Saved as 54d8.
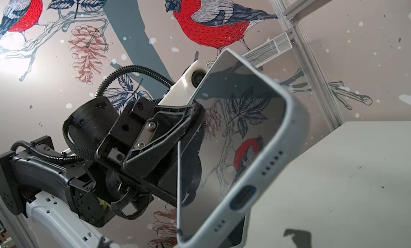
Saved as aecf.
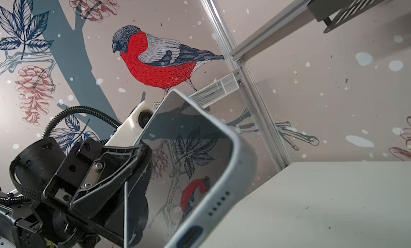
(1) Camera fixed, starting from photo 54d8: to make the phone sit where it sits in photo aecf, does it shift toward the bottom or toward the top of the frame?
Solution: Toward the bottom.
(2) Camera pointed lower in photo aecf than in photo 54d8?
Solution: No.
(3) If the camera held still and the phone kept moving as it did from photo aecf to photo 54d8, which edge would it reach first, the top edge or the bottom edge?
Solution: The top edge.
